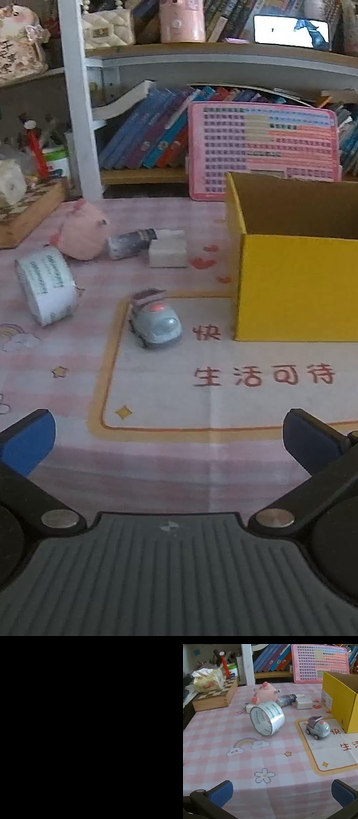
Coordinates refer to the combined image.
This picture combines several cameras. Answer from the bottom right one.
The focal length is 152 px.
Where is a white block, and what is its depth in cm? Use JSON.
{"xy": [304, 702], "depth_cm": 48.4}
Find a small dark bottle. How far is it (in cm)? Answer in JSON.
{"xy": [287, 700], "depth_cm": 49.9}
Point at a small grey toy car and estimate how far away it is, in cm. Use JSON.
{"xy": [318, 727], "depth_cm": 35.6}
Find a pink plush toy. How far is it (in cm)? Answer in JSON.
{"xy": [265, 695], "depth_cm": 46.4}
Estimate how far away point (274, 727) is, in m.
0.349
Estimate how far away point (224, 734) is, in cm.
39.9
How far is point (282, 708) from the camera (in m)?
0.502
